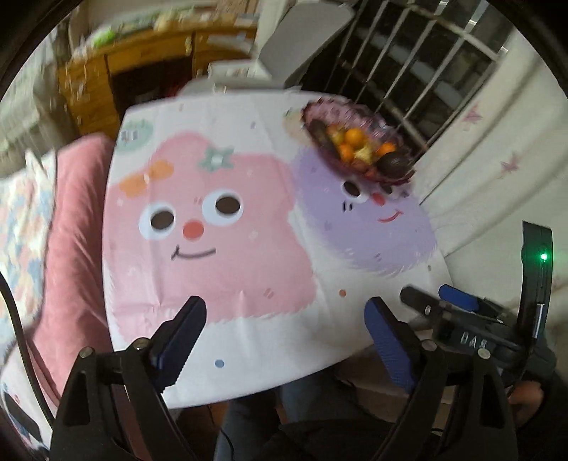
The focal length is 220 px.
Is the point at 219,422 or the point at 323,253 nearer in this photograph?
the point at 323,253

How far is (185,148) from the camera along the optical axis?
0.380 meters

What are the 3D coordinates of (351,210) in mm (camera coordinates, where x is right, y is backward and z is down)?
(131, -402, -58)

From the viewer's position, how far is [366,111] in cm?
46.8

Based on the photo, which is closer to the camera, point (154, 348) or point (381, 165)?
point (154, 348)

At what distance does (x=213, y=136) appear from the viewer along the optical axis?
0.407 metres

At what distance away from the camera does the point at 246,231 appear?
340 mm

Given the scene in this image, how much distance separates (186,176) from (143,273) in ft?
0.615

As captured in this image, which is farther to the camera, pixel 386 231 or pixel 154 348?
pixel 386 231

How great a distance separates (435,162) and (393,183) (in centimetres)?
15.2

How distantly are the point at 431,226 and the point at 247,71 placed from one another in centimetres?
100.9

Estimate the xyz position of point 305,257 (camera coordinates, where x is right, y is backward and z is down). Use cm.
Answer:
(3.6, -34.4, 2.6)

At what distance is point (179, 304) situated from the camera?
274mm

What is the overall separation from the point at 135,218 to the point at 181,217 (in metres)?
0.085

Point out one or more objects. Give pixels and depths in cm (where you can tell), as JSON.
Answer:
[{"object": "dark avocado", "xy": [393, 163], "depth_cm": 36.8}, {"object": "pink cushion", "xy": [75, 227]}, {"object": "white cloth", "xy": [249, 333], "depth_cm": 28.1}, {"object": "pink glass bowl", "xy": [387, 129]}]

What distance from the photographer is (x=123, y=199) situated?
312mm

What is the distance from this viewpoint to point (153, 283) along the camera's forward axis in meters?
0.276

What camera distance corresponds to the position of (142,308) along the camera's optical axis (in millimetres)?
258
